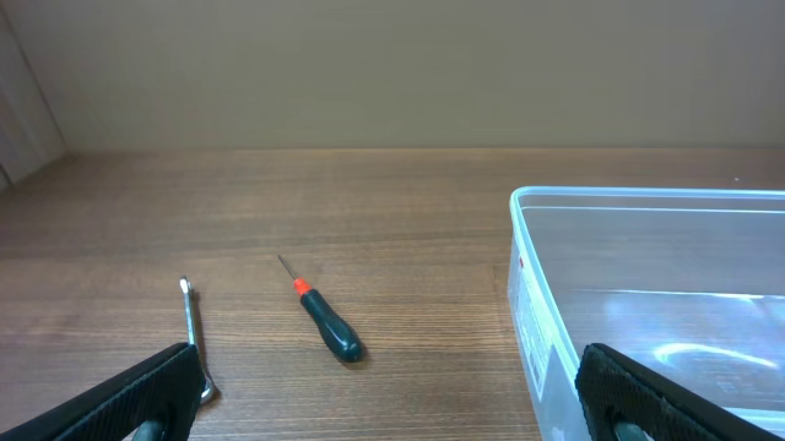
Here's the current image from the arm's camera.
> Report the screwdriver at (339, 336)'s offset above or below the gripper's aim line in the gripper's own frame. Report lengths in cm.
13.4 centimeters down
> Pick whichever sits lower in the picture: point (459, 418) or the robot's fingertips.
point (459, 418)
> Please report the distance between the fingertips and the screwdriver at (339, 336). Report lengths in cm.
around 21.1 centimeters
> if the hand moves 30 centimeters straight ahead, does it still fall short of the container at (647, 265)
no
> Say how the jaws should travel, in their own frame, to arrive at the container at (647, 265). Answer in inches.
8.4 inches right, 4.2 inches down, 8.3 inches forward
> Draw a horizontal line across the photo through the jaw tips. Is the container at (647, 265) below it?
no
